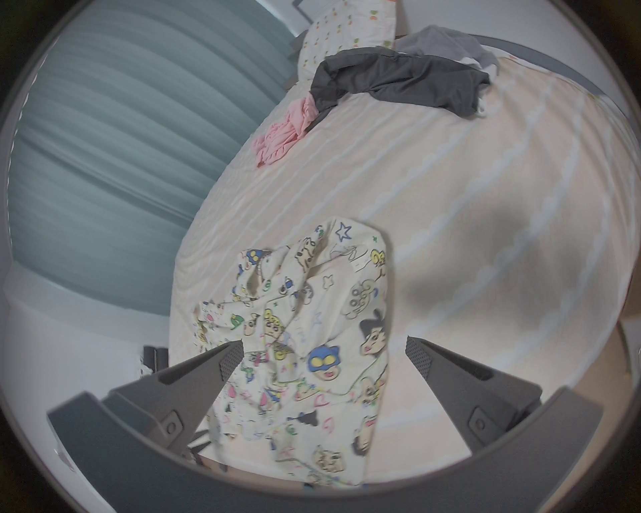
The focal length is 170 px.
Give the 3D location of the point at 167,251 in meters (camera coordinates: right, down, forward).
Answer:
(-1.526, -0.055, 1.380)

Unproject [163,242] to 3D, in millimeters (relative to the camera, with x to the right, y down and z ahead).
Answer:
(-1506, -133, 1309)

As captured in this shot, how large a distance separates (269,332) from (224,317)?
18.2cm

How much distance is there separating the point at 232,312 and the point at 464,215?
438 millimetres

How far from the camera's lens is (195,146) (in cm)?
98.5

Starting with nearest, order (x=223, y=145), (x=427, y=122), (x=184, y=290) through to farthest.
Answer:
(x=427, y=122) → (x=184, y=290) → (x=223, y=145)

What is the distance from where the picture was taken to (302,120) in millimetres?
396

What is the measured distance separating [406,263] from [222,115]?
1.513 metres

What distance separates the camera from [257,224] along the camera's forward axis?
1.368 ft

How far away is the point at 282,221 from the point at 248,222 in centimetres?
16.4

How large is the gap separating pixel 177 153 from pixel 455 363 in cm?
165.5

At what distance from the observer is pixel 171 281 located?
161.4cm

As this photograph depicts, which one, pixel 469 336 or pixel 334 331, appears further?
pixel 334 331

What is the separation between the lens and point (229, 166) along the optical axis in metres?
0.939

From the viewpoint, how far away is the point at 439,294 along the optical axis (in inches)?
5.91

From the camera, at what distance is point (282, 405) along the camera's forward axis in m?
0.214

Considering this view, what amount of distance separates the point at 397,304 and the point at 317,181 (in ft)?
0.863

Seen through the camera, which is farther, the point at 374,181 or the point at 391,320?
the point at 374,181

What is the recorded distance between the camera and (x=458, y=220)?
0.511 ft

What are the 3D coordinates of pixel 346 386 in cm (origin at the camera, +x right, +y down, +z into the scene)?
(3.2, 15.4, 17.4)

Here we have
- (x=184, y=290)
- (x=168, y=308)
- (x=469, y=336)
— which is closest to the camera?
(x=469, y=336)

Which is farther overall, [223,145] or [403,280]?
[223,145]

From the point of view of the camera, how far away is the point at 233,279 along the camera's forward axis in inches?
16.38
